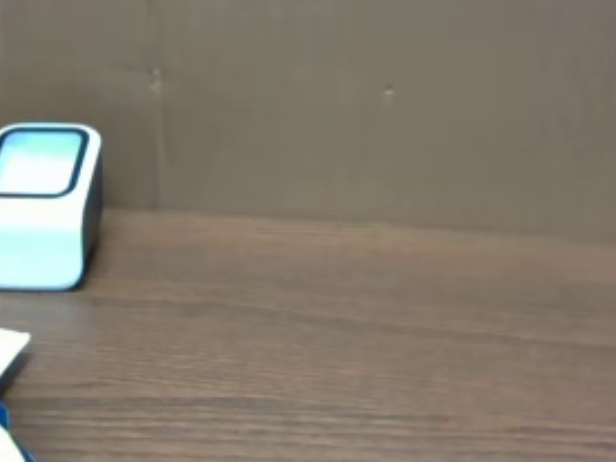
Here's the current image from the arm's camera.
the scanner @ [34, 199] camera distance (cm) = 49.7
depth excess of the surface at [146, 291] over the surface at [257, 411] (cm) = 11.6
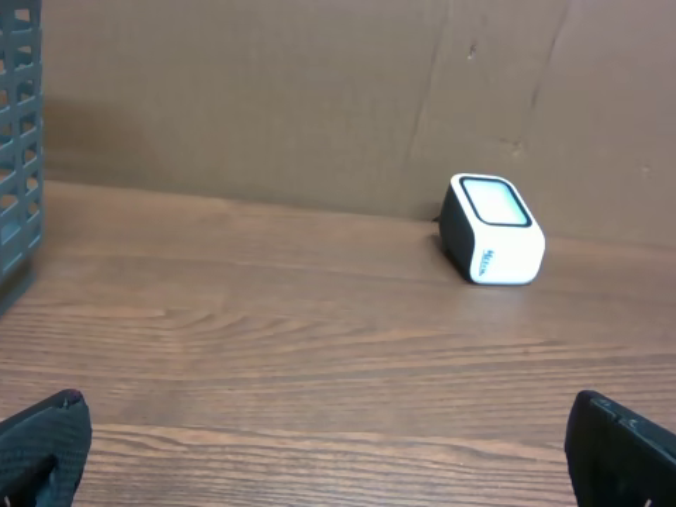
the surface at [2, 113] camera distance (cm) = 28.4
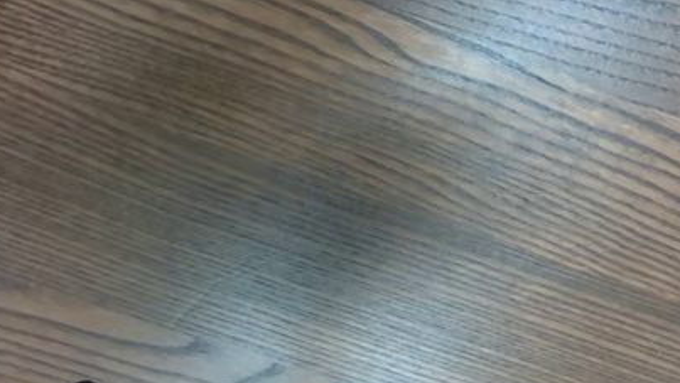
the surface at [410, 95] camera distance (cm) = 21.7
